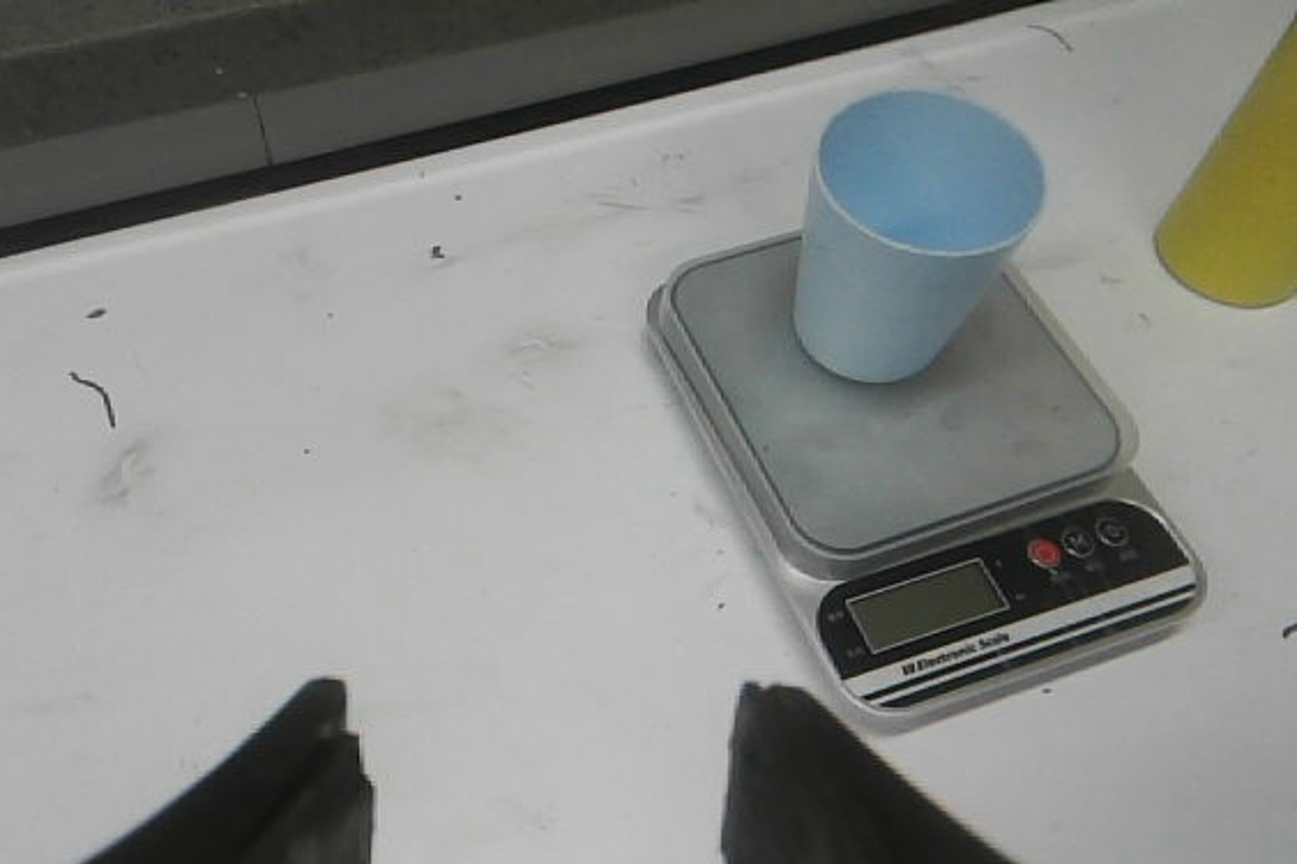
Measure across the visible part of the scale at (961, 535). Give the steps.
Physical size ~ 14.7 cm
Opposite edges: (755, 537), (1086, 364)
Size in the image = sqrt((1086 - 755)**2 + (537 - 364)**2) = 373 px
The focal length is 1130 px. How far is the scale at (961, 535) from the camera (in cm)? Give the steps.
Depth = focal length * physical size / size in the image = 1130 * 14.7 / 373 = 44.5 cm
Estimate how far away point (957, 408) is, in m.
0.423
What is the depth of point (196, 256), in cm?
50.1
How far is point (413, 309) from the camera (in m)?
0.489
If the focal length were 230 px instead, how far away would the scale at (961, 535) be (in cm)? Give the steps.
Depth = focal length * physical size / size in the image = 230 * 14.7 / 373 = 9.1 cm
